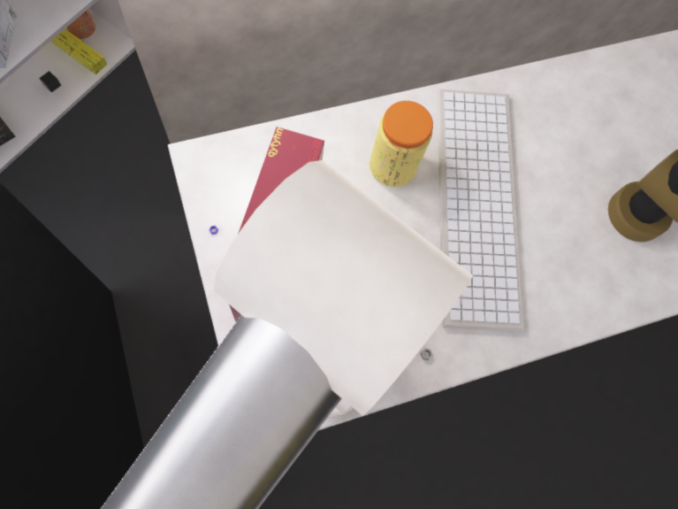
The distance from the camera to the surface at x=445, y=194 minus the distance to the surface at x=298, y=158 comes out to 32.9 centimeters.
From the lens, the surface at x=459, y=98 is about 109.0 centimeters away.
Along the camera's viewing axis, the jar at x=400, y=142 is 90.5 centimeters out.
